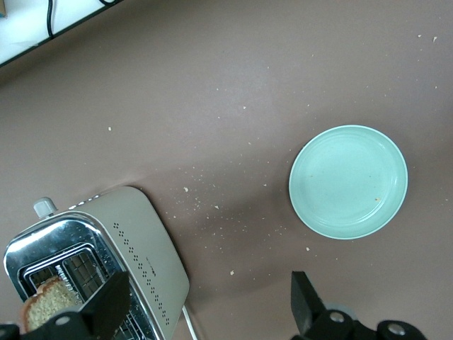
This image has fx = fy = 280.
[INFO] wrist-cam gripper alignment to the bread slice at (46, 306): 21.8 cm to the left and 12.0 cm down
